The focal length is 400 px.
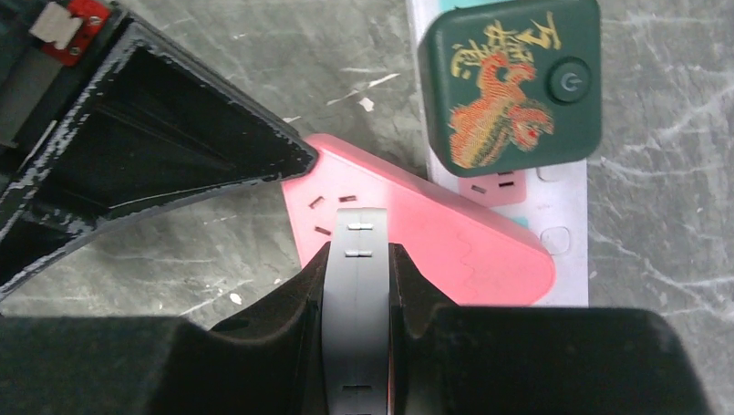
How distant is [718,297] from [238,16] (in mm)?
345

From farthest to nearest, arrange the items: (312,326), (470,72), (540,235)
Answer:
(540,235)
(470,72)
(312,326)

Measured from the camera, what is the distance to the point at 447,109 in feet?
0.444

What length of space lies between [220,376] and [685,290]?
0.308 m

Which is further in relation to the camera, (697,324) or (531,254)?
(697,324)

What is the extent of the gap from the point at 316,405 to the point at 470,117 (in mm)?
99

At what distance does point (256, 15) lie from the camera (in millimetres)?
204

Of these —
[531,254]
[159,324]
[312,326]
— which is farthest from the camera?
[531,254]

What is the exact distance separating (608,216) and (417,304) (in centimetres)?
20.4

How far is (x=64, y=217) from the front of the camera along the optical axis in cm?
12.7

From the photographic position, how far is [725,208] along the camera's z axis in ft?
0.775

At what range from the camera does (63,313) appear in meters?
0.250

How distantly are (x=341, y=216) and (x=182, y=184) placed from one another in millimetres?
63

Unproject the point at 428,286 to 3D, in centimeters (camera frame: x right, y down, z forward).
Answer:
(1.5, 2.0, 9.9)

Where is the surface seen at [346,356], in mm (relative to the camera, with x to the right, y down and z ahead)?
(-5, 37, 99)

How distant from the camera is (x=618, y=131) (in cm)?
22.2

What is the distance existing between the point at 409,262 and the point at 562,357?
9.0 cm

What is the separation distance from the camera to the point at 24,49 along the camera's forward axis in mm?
103

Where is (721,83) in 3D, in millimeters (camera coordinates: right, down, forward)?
(203, -71, 215)

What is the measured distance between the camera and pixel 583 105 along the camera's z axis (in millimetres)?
121

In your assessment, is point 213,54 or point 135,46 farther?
point 213,54

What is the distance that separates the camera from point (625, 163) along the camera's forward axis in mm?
228
